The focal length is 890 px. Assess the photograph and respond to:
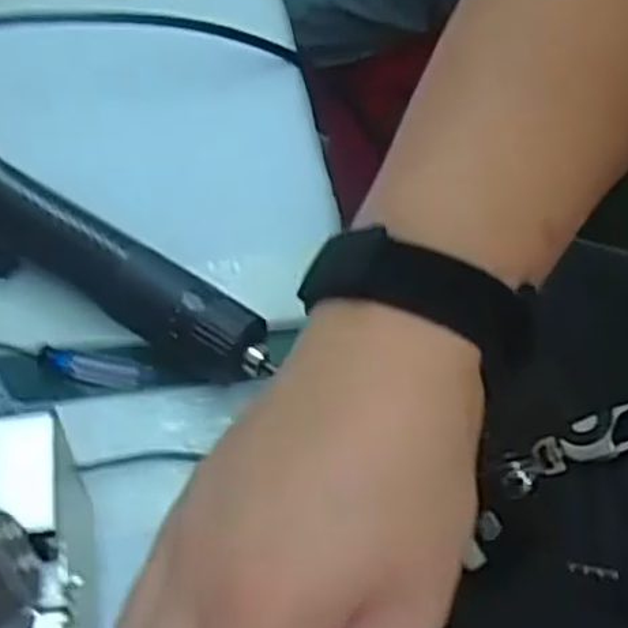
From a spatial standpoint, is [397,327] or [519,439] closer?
[397,327]

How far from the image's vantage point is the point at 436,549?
0.250 m

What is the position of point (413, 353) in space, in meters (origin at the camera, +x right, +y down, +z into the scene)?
(0.028, 0.011, 0.257)

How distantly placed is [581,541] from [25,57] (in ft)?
1.222

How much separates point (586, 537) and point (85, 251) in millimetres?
264

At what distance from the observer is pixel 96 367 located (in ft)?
1.257

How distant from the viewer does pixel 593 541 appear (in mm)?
419

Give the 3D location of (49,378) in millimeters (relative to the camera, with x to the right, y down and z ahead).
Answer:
(-114, 27, 381)

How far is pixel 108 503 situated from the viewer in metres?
0.341

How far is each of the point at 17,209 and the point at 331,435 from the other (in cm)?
21.1

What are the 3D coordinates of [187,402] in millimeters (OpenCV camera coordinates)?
(-53, 37, 371)

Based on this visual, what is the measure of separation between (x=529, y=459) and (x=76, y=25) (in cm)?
32.8

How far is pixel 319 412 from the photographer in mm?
251

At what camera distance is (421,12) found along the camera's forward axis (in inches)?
33.89

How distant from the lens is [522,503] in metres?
0.436

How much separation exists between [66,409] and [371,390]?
0.162m

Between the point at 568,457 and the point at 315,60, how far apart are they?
58.5cm

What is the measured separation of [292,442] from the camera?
24.9cm

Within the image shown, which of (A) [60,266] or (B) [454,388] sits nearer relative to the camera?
(B) [454,388]

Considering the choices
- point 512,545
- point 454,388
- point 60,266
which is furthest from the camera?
point 512,545

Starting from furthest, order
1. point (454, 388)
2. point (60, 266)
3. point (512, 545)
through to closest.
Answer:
point (512, 545) → point (60, 266) → point (454, 388)

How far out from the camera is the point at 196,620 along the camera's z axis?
243 millimetres
